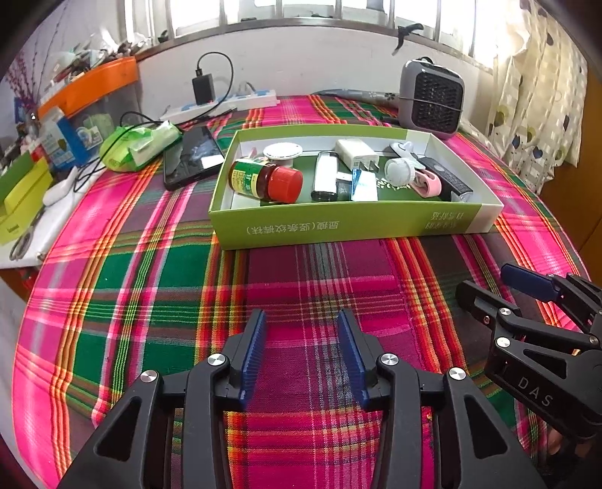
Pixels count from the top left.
Input: Which one is more in the foreground, pixel (x=355, y=308) or the grey square fan heater at (x=432, y=98)?
1: the grey square fan heater at (x=432, y=98)
2: pixel (x=355, y=308)
Output: 2
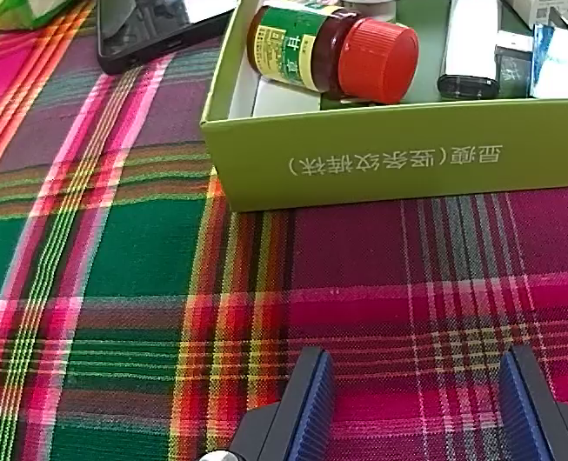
Input: Which one is more in the foreground, pixel (x=213, y=410) or pixel (x=47, y=230)?
1: pixel (x=213, y=410)
2: pixel (x=47, y=230)
Output: 1
